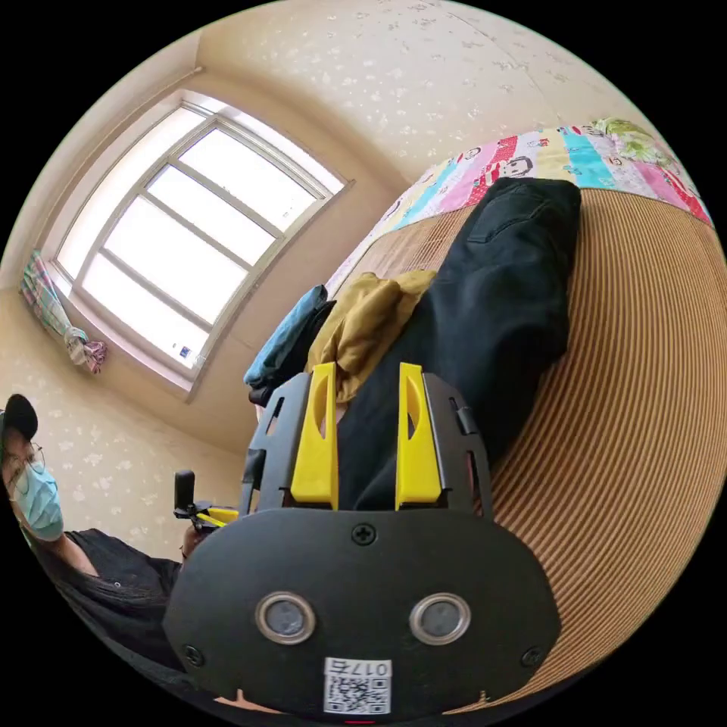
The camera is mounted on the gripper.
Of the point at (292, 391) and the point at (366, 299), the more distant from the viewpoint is the point at (366, 299).
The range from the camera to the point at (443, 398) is 3.6 in.
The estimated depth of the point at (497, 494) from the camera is 5.3 in.
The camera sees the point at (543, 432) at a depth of 5.1 in.
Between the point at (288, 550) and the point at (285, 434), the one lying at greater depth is the point at (285, 434).
